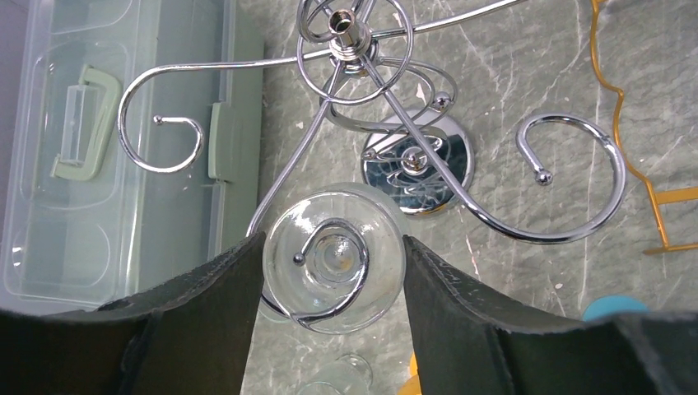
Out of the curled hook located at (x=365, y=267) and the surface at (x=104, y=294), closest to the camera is the curled hook located at (x=365, y=267).
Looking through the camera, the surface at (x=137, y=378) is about 5.8 cm away.
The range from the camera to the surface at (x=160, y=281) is 36.5 cm.
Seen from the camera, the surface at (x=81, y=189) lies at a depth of 35.4 cm.
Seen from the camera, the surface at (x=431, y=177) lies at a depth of 44.8 cm.
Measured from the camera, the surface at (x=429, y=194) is 44.8 cm away.
